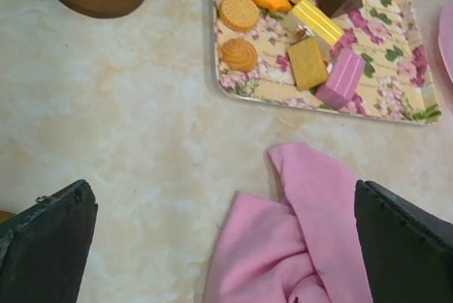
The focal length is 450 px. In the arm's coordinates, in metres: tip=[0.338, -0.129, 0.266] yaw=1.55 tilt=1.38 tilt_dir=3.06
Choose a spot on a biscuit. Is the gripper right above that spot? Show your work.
Biscuit: pixel (239, 12)
Going straight down, the gripper lands at: (125, 300)
Error right in the picture ≈ 0.091 m
Error up in the picture ≈ 0.311 m
Picture right, in the arm's axes = (cos(yaw), sin(yaw)) = (cos(1.55), sin(1.55)) = (0.021, 1.000)
Picture up, in the arm's axes = (-sin(yaw), cos(yaw)) = (-1.000, 0.021)
Move = error right × picture right + error up × picture up = 0.091 × (0.021, 1.000) + 0.311 × (-1.000, 0.021) = (-0.309, 0.098) m
Goal = tip + move = (0.338, -0.129) + (-0.309, 0.098) = (0.029, -0.031) m
Distance to move = √((-0.309)² + 0.098²) = 0.324 m
Lined up (within 0.02 m)? 0.324 ≥ 0.02, so no
